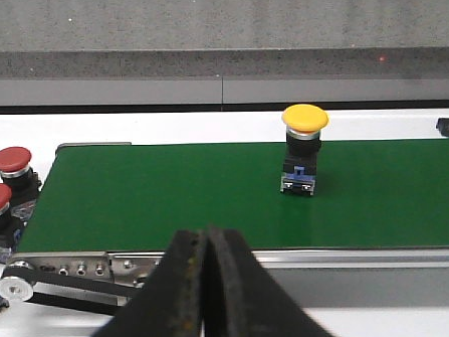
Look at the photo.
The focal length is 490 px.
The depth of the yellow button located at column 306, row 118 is 40.7 centimeters.
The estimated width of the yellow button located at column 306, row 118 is 3.7 centimeters.
